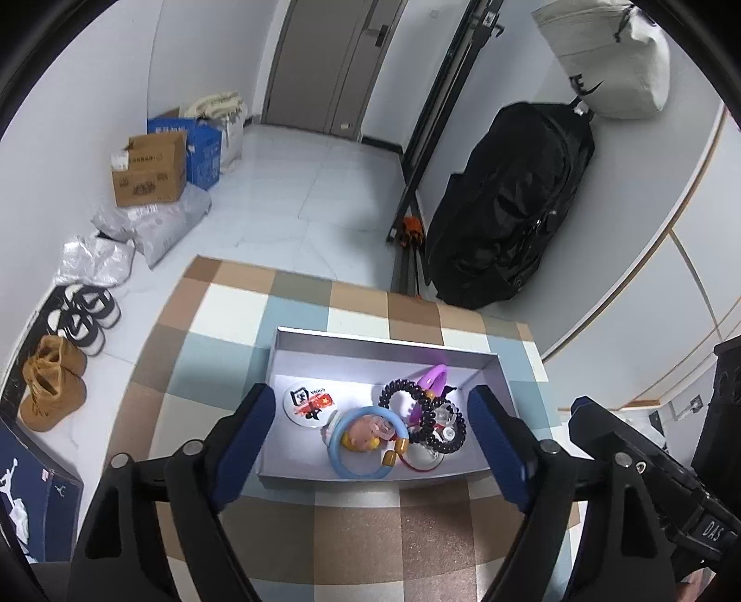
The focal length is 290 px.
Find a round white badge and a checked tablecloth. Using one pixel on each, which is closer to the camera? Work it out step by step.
Round white badge: pixel (309, 402), depth ≈ 21.2 cm
Checked tablecloth: pixel (222, 324), depth ≈ 23.5 cm
Depths: 21.2 < 23.5
Closer to the camera: round white badge
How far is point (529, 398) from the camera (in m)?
0.282
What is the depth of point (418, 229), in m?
1.141
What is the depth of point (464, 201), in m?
0.498
